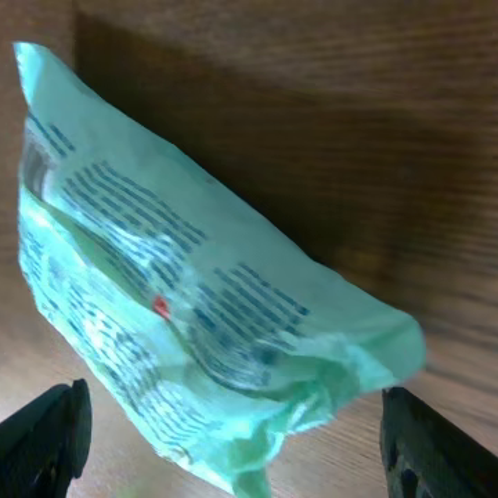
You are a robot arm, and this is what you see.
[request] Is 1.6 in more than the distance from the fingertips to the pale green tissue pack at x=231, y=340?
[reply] Yes
